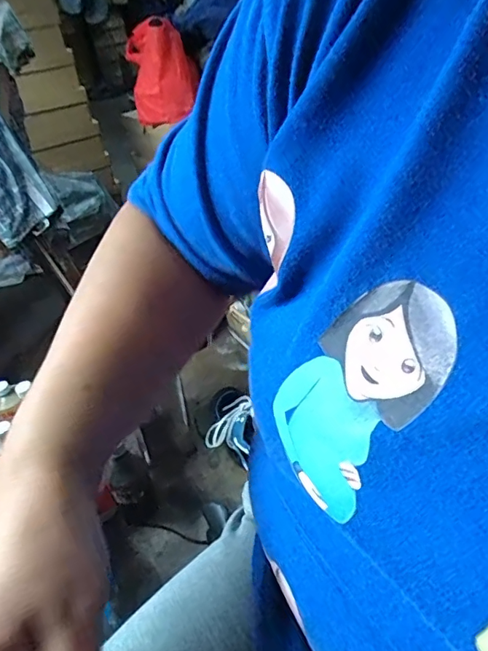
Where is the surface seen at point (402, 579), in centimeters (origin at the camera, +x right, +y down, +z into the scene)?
(5.0, 8.1, 15.3)

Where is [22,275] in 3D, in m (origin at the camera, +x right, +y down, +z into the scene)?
(-0.735, -0.166, 1.598)

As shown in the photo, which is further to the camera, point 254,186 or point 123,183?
point 123,183

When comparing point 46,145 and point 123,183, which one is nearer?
point 46,145

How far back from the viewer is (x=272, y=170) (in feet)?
0.642

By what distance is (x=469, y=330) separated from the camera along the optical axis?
0.484 feet

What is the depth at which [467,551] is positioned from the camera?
13.7cm

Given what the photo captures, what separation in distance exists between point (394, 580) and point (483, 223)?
0.116m

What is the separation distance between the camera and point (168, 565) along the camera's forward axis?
78.3 centimetres

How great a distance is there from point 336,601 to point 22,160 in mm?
937

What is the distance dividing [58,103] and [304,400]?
5.932 feet

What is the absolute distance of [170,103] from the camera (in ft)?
3.407

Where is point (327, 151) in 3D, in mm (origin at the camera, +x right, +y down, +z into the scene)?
(32, -67, 184)

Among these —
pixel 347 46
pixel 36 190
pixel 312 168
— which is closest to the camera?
pixel 347 46

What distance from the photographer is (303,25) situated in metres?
0.182

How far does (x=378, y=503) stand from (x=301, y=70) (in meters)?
0.161

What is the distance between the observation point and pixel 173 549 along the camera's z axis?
2.638 ft

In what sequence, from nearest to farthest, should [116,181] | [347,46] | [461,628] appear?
[461,628], [347,46], [116,181]

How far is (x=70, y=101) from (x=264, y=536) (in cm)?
183.2

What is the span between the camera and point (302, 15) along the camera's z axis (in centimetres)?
18.2

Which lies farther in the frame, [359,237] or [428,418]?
[359,237]

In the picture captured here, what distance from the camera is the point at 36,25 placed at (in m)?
1.465

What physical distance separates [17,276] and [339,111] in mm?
1617
